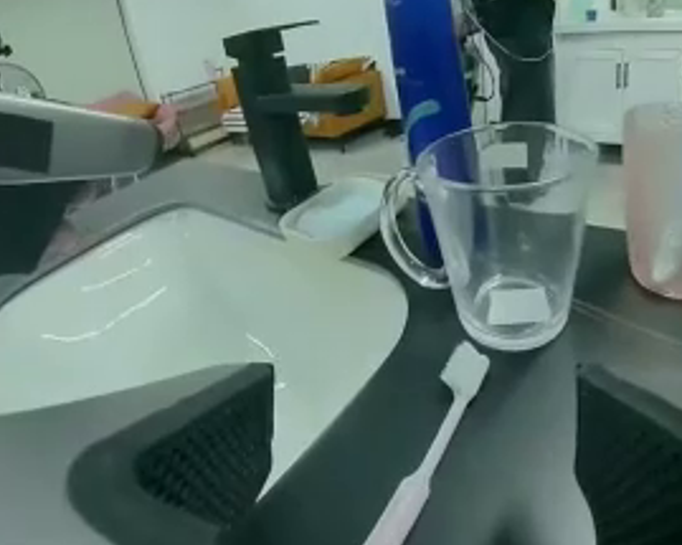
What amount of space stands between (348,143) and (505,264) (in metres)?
3.009

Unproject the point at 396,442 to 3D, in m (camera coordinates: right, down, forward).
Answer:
(0.022, 0.076, 0.170)

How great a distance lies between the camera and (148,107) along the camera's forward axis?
11.233 ft

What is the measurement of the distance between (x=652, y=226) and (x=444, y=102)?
137 millimetres

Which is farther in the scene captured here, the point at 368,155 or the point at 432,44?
the point at 368,155

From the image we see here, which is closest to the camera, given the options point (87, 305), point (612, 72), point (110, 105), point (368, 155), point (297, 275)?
point (297, 275)

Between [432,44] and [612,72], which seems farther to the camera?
[612,72]

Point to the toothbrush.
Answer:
(366, 536)

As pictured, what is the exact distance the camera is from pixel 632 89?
134.1 centimetres

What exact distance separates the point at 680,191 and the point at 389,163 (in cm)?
241.1

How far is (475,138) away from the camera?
186mm

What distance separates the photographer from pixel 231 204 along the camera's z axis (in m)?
0.465

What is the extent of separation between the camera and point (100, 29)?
3303mm

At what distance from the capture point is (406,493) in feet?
0.477

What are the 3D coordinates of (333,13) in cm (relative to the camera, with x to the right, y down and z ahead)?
(-15.0, -219.6, 284.9)

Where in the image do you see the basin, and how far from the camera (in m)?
[178,295], 0.410 m

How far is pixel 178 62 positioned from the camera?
383.2cm

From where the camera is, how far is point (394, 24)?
0.193 metres

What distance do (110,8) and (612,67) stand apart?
181.66 inches
